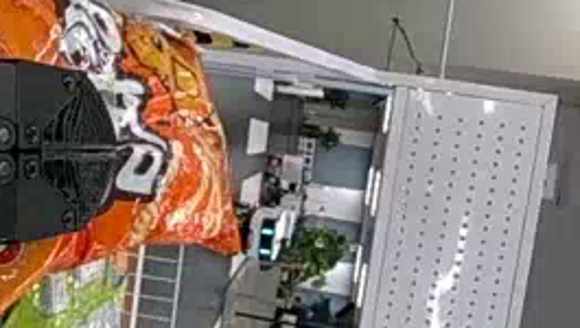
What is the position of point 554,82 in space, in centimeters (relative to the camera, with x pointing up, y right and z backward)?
(37.9, 121.3, -219.8)

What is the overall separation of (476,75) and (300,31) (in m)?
0.858

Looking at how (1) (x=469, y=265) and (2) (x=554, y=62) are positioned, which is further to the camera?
(2) (x=554, y=62)

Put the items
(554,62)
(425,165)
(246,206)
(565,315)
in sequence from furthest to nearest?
(246,206) > (565,315) > (554,62) > (425,165)

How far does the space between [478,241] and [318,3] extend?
180.9 centimetres

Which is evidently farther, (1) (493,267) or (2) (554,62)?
(2) (554,62)

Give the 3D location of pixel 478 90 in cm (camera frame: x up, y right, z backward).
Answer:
(9.1, 23.1, -58.9)

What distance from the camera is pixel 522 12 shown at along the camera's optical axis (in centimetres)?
210.8

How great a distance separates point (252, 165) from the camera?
7.514 m

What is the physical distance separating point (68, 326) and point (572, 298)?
3.010 m

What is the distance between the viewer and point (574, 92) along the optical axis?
2.346m

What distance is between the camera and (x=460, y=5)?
213.8 cm

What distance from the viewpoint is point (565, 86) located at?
2.232m

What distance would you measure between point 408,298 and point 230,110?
17.830ft

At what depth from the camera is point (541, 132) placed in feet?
1.933

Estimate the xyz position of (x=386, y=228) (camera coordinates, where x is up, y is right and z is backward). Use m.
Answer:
(-0.082, 0.121, -0.611)

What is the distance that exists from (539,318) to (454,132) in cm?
307.1

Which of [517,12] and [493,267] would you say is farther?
[517,12]

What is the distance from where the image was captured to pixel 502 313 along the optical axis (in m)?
0.621

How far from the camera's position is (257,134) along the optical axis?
24.951 ft

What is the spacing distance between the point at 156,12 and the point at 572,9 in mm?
2255

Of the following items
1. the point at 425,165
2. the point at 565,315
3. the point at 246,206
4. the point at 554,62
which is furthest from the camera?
the point at 246,206

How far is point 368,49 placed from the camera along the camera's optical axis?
2.208 metres
